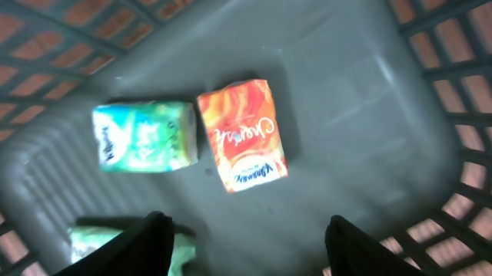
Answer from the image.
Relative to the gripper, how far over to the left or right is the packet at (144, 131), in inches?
3.0 in to the left, approximately.
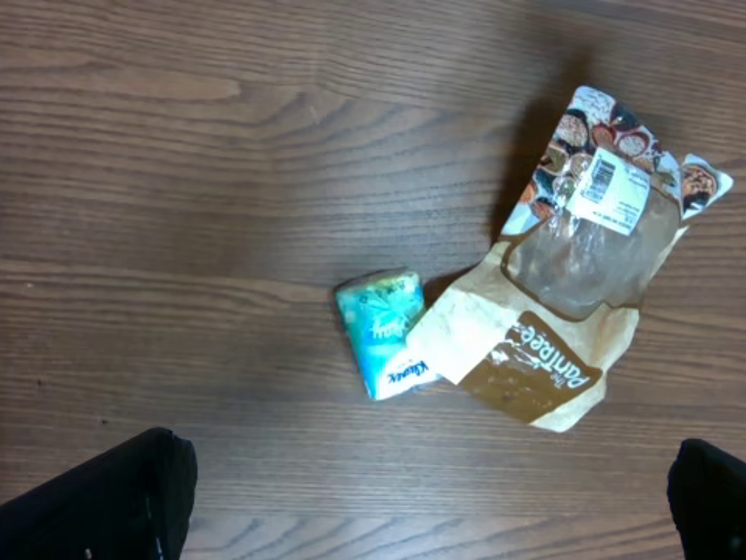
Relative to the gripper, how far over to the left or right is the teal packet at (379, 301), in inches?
1.2 in to the left, approximately.
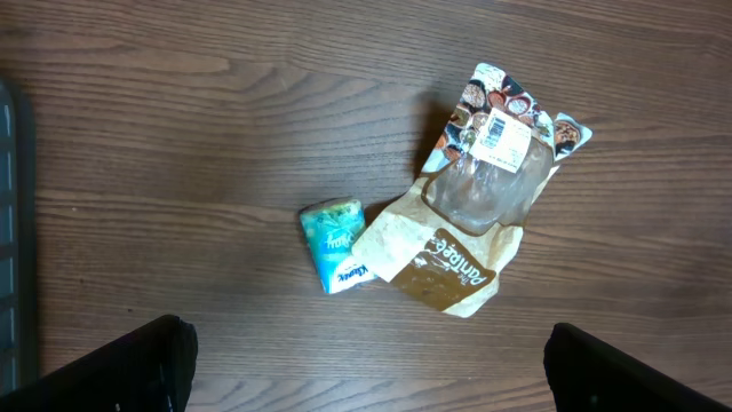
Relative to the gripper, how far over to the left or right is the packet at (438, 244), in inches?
2.3 in to the right, approximately.
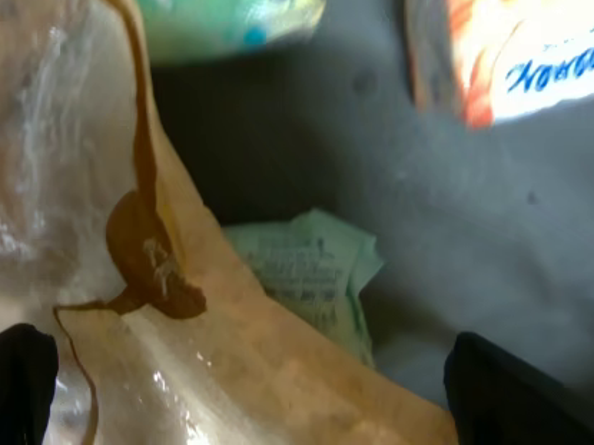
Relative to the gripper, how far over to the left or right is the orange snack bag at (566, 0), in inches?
2.7 in to the right, approximately.
